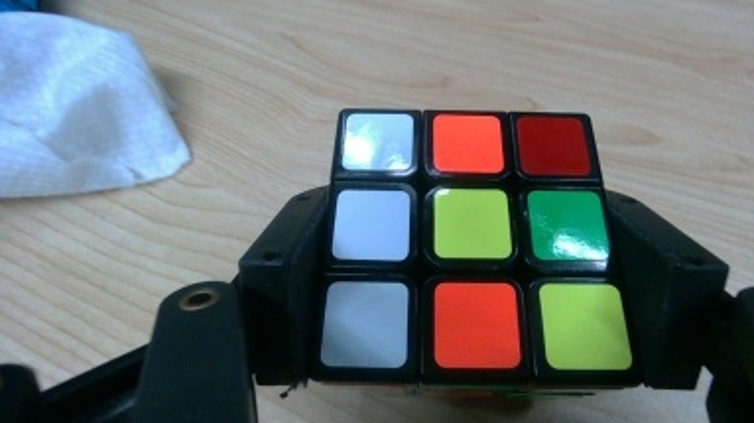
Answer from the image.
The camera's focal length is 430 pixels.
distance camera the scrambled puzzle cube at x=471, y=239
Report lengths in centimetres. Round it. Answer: 9
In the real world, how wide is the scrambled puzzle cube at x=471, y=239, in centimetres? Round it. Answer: 6
